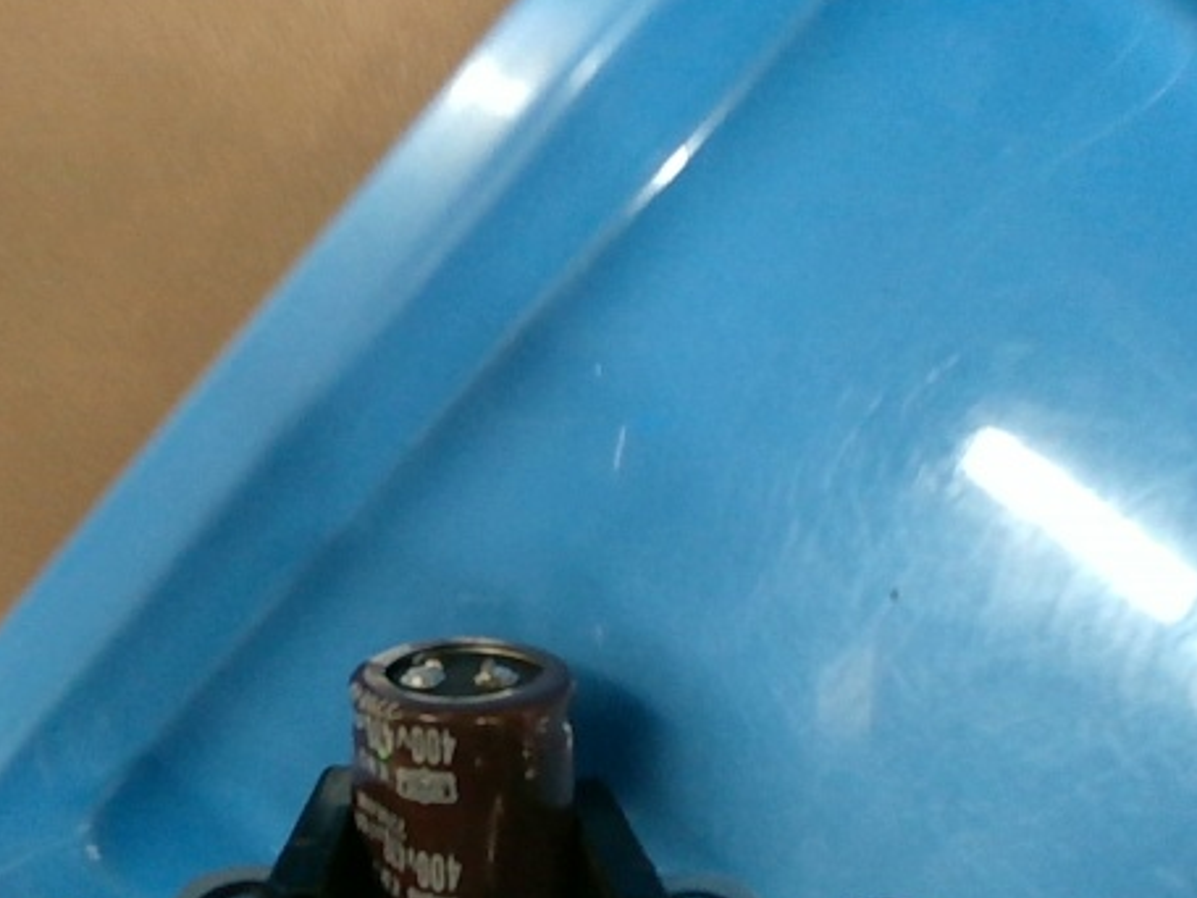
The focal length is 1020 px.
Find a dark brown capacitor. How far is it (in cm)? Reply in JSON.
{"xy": [465, 812], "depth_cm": 12.6}
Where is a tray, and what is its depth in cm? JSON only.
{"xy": [213, 550], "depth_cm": 14.3}
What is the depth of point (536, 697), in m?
0.13
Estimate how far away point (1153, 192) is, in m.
0.14
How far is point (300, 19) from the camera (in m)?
0.16
